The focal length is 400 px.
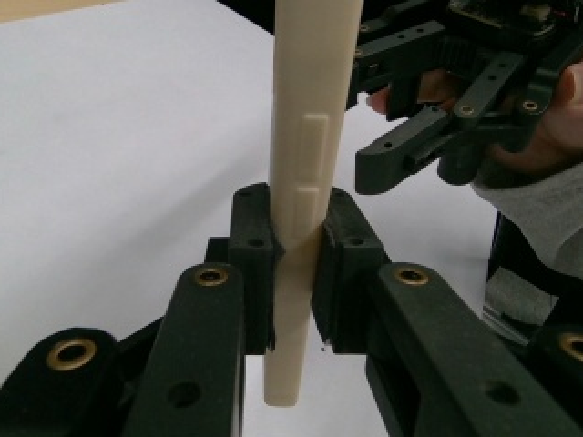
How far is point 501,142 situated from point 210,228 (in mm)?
189

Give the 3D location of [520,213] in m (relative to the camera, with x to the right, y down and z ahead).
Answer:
(0.153, -0.003, 0.276)

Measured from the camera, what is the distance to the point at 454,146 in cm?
17.1

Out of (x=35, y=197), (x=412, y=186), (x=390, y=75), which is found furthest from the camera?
(x=412, y=186)

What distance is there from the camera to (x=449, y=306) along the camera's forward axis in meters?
0.069

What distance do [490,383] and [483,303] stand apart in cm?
33.2

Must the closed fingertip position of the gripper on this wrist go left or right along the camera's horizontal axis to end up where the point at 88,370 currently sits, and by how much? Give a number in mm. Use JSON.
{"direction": "left", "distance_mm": 30}

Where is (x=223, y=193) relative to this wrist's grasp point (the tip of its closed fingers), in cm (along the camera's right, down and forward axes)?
(-5.7, -2.2, 20.0)

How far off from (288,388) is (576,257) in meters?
0.253

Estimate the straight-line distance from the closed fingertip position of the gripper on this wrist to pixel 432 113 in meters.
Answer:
0.088

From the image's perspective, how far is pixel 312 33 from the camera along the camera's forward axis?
6.7cm

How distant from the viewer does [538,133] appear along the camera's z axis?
0.234m

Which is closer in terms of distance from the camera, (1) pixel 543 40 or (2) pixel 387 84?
(1) pixel 543 40

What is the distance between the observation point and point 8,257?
211 mm

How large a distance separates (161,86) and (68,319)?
0.828 ft

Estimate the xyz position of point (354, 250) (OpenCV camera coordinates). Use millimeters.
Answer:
(13, 6, 81)

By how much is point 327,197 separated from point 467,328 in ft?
0.126

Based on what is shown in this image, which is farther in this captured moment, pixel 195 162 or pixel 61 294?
pixel 195 162

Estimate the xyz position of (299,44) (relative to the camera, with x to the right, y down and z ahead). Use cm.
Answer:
(0.1, -3.0, 6.8)

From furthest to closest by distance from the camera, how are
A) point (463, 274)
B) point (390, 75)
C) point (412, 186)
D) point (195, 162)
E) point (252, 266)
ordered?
point (412, 186)
point (463, 274)
point (195, 162)
point (390, 75)
point (252, 266)

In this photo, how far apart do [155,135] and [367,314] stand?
0.951 ft

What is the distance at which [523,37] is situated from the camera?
0.175 meters

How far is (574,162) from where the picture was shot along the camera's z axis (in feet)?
0.781

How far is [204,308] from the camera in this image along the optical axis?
0.065 m

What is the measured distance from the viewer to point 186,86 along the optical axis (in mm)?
394

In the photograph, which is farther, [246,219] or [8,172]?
[8,172]

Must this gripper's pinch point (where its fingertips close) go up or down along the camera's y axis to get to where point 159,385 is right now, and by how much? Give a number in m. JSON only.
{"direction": "down", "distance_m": 0.020}
